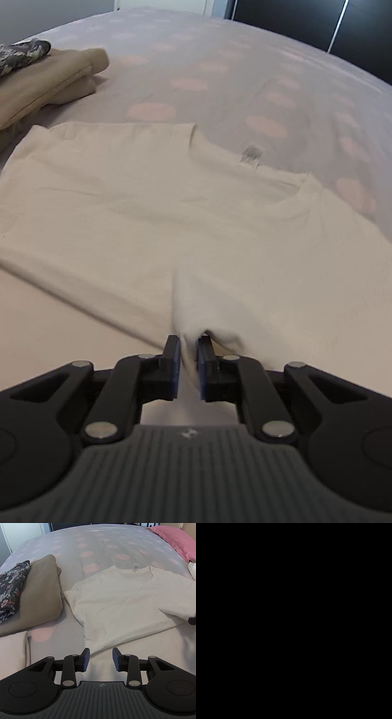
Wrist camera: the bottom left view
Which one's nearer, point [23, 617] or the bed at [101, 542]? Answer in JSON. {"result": "point [23, 617]"}
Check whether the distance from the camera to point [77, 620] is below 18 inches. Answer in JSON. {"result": true}
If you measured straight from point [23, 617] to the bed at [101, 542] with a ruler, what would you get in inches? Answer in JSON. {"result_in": 25}
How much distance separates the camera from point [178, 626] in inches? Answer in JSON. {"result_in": 10}
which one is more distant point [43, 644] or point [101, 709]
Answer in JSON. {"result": "point [43, 644]"}
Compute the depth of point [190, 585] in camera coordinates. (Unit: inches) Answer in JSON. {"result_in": 15}
